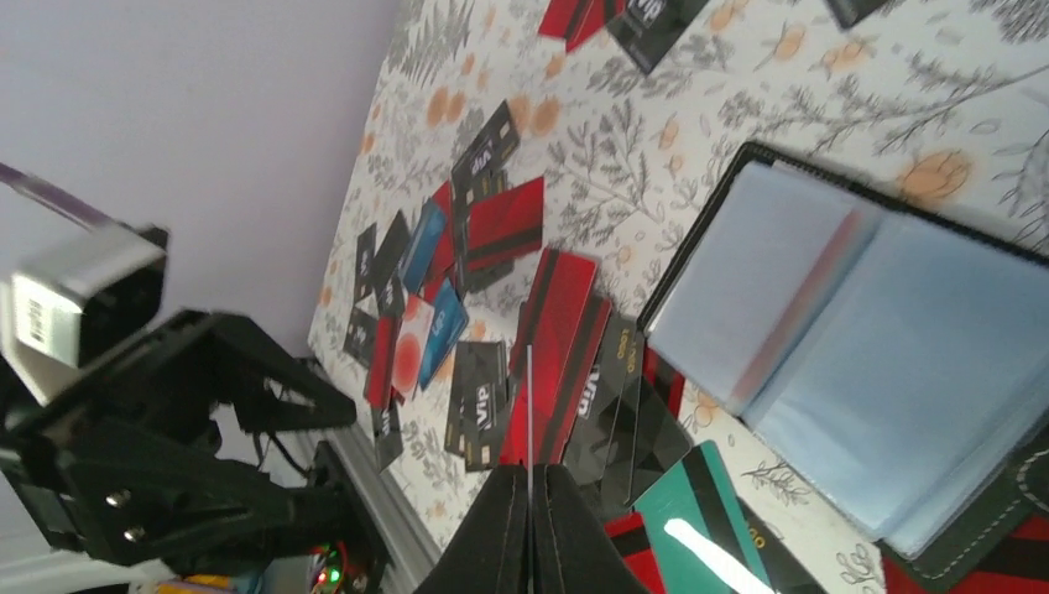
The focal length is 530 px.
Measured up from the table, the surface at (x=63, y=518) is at 22.0cm.
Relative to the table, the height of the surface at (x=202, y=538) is 17.4cm.
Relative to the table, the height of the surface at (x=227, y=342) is 17.2cm.
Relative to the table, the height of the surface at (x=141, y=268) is 21.2cm.
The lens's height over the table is 21.9cm.
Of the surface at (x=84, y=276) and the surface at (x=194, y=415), the surface at (x=194, y=415) is lower.
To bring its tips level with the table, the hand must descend 15.4cm.
